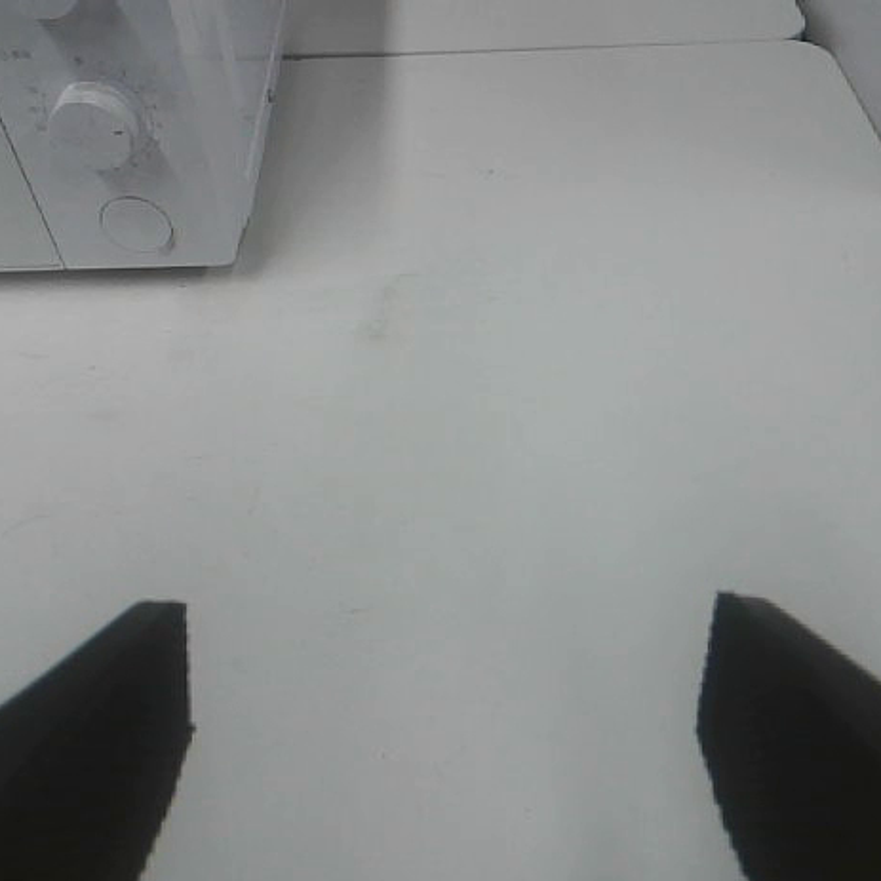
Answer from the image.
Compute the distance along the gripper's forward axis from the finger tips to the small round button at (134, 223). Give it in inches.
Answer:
15.7 inches.
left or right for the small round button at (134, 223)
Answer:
Left, judging by the image.
